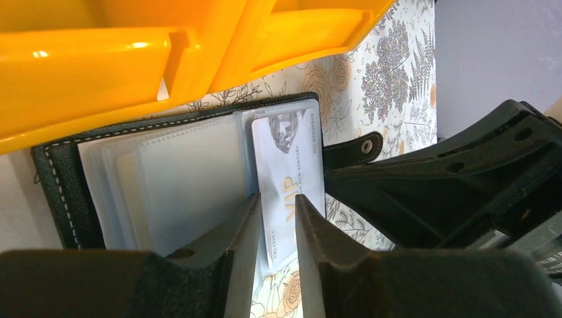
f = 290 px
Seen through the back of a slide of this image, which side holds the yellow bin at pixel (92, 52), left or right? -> right
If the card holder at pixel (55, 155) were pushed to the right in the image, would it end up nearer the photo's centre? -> yes
